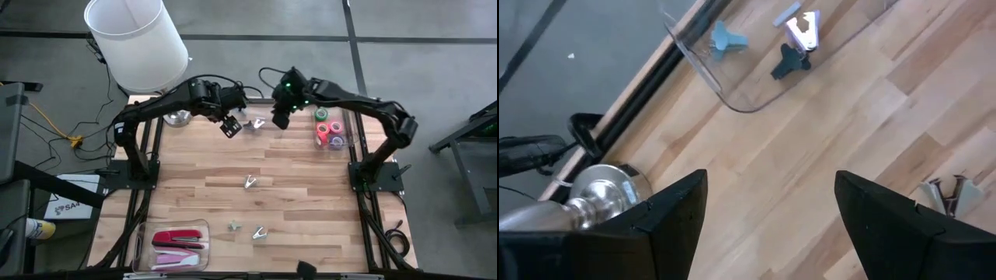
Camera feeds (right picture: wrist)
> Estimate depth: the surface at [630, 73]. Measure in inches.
53 inches
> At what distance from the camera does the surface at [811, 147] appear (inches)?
14 inches
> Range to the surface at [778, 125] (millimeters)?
357 millimeters
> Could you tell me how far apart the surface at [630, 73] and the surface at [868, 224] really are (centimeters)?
149 centimeters
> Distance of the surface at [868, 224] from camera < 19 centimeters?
yes
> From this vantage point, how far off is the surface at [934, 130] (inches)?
12 inches
